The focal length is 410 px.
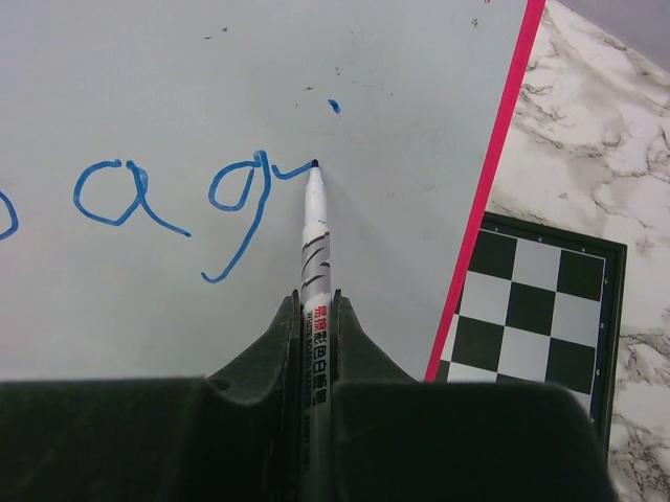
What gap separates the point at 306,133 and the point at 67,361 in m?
0.188

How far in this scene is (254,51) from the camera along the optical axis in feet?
0.471

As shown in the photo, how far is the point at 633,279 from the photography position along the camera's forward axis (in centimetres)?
34.3

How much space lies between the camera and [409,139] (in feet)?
0.529

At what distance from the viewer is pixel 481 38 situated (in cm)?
14.1

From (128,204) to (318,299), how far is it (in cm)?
10.4

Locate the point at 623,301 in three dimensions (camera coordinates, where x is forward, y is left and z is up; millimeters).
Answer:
(339, -238, -40)

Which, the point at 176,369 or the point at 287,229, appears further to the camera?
the point at 176,369

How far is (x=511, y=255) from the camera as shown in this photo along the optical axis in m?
0.324

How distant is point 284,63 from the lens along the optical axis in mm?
146

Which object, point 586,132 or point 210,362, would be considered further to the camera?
point 586,132

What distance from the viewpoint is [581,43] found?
392 mm

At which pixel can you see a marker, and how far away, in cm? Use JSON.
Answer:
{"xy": [315, 224], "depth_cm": 14.5}

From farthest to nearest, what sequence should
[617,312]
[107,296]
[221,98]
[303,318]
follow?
1. [617,312]
2. [107,296]
3. [221,98]
4. [303,318]

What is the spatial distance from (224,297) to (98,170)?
79 mm

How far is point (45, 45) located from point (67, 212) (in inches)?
2.67

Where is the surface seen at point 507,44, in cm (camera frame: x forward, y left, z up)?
(14.1, -5.9, 7.3)

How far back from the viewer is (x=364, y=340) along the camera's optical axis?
0.104m
